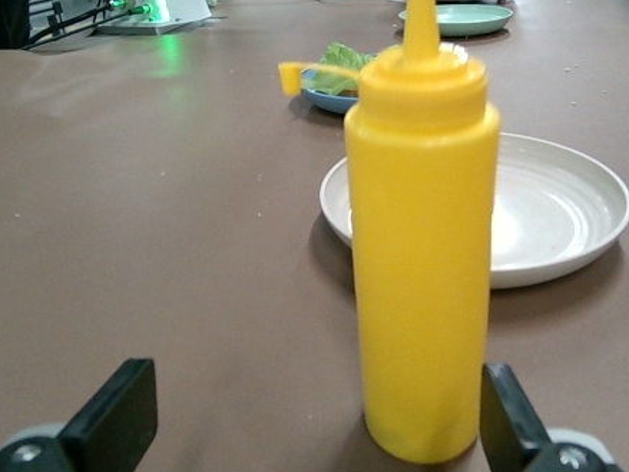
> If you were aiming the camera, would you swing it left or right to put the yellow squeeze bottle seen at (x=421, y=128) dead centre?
right
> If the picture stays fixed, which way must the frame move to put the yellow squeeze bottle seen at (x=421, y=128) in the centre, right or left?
right
